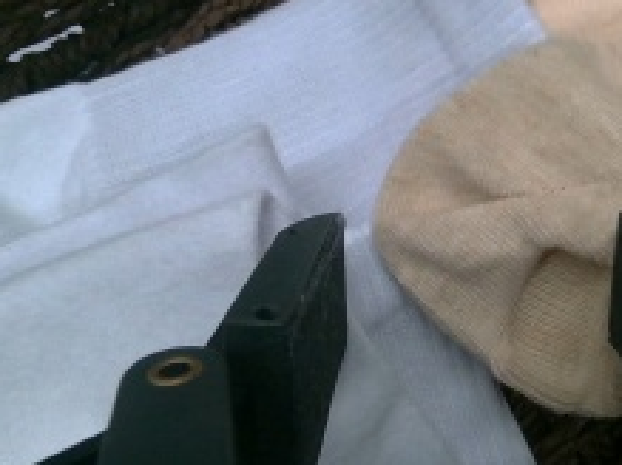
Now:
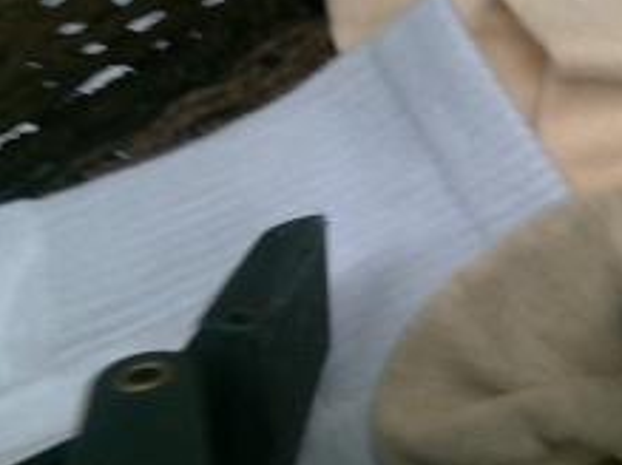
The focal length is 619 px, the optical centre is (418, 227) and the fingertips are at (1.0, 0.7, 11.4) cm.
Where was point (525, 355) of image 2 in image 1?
[521, 168]
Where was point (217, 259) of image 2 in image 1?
[242, 129]
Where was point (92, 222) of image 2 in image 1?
[135, 101]
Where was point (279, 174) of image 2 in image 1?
[300, 58]
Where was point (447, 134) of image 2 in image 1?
[447, 7]
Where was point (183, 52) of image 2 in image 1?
out of view
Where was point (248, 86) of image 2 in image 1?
out of view
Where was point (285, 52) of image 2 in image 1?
out of view
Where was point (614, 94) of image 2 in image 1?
out of view
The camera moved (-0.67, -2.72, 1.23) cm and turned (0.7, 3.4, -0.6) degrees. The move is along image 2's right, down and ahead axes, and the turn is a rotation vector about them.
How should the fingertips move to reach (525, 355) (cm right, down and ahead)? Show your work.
In image 1: (521, 168)
Lens distortion: small
Corrected for the turn = (521, 168) rotated by (-0.7, -3.4, 0.6) degrees = (484, 177)
Parallax in y = 177 - 355 = -178 px
Pixels from centre = 177 - 227 = -50 px
Depth = (focal length * move down - pixels from centre * move ahead) / parallax = (619 * (-2.72) - (-50) * 1.23) / (-178) = (-1683.68 - (-61.5)) / (-178) = -1622.18 / (-178) = 9.1 cm
Right of the camera = (x - centre x) * depth / focal length = (525 - 418) * 9.1 / 619 = 1.6 cm
Down from the camera = (y - centre y) * depth / focal length = (355 - 227) * 9.1 / 619 = 1.9 cm
Offset = (right, down, depth) - fingertips = (1.6, 1.9, 9.1) - (1.0, 0.7, 11.4) = (0.6, 1.2, -2.3) cm
If I closed now, would that point be between the fingertips? yes
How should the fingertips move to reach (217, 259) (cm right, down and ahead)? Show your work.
In image 1: (242, 129)
Lens distortion: small
Corrected for the turn = (242, 129) rotated by (-0.7, -3.4, 0.6) degrees = (203, 133)
Parallax in y = 133 - 259 = -126 px
Pixels from centre = 133 - 227 = -94 px
Depth = (focal length * move down - pixels from centre * move ahead) / parallax = (619 * (-2.72) - (-94) * 1.23) / (-126) = (-1683.68 - (-115.62)) / (-126) = -1568.06 / (-126) = 12.4 cm
Right of the camera = (x - centre x) * depth / focal length = (217 - 418) * 12.4 / 619 = -4.0 cm
Down from the camera = (y - centre y) * depth / focal length = (259 - 227) * 12.4 / 619 = 0.6 cm
Offset = (right, down, depth) - fingertips = (-4.0, 0.6, 12.4) - (1.0, 0.7, 11.4) = (-5.0, -0.1, 1.0) cm
If I closed now, would that point be between the fingertips? no
